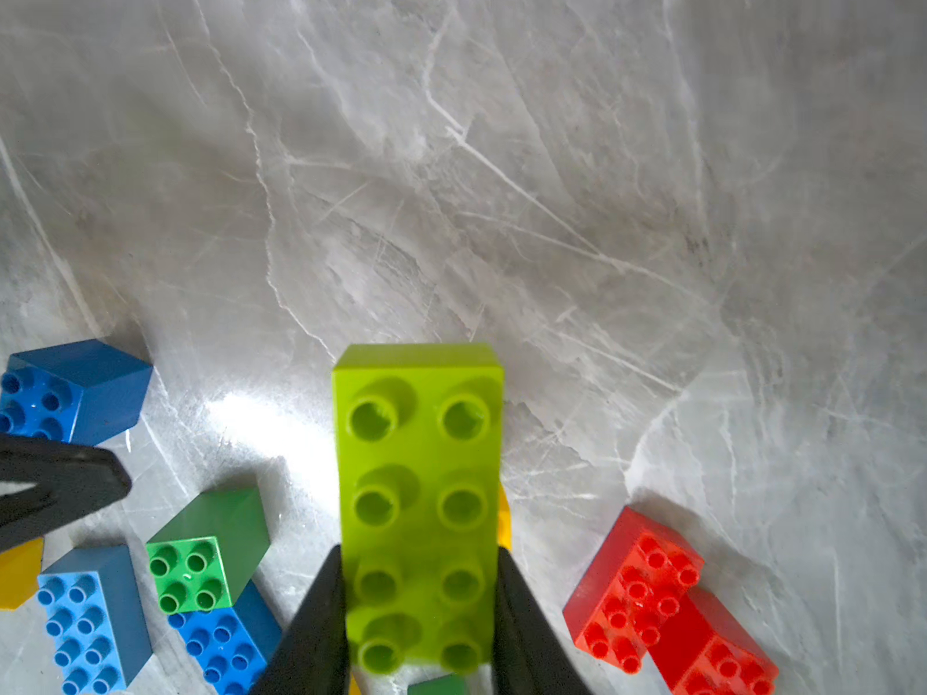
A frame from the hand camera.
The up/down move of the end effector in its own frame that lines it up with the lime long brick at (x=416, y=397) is 4.8 centimeters up.
